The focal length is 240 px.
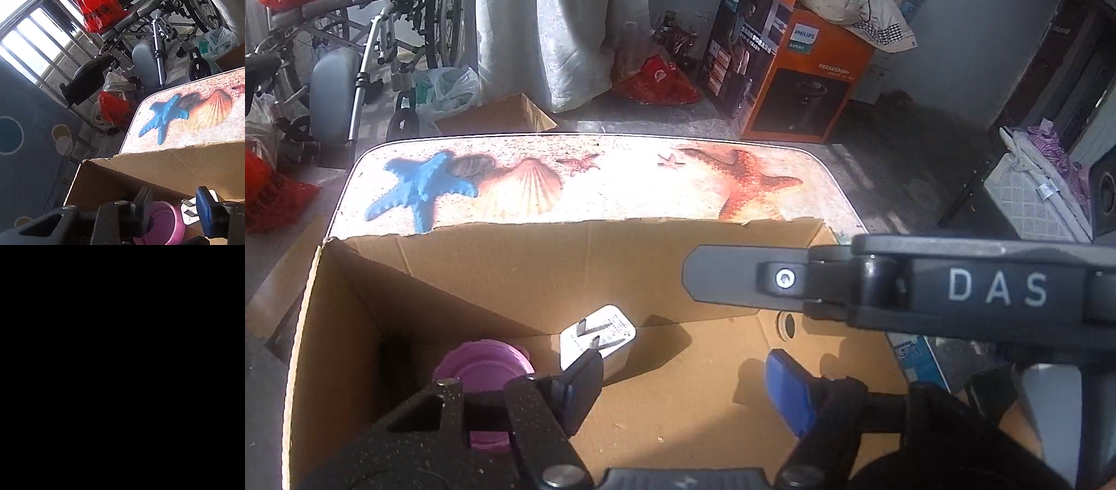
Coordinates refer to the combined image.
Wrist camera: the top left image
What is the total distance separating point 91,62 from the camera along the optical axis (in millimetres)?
1101

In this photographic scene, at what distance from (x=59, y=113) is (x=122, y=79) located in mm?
462

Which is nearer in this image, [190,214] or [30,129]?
[190,214]

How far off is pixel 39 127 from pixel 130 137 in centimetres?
103.1

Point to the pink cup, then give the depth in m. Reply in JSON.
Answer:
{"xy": [163, 225], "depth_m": 0.303}

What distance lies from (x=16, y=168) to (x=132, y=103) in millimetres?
781

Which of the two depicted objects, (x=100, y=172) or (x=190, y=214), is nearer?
(x=190, y=214)

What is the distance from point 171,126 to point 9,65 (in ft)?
4.116

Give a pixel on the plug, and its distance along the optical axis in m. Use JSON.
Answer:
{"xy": [189, 212], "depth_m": 0.234}

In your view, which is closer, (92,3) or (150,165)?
(150,165)

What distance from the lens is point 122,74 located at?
1.480 metres

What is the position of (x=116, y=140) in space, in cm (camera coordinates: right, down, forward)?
(-4.2, 11.7, 155.8)

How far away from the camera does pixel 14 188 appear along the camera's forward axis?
120.5 cm

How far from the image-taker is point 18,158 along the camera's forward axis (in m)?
1.268

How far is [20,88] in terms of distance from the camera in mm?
1358

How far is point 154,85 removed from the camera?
1.036 m

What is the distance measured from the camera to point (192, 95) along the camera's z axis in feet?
1.471

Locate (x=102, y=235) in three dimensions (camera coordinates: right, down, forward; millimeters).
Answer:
(-8, 36, 71)

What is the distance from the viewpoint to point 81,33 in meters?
1.804
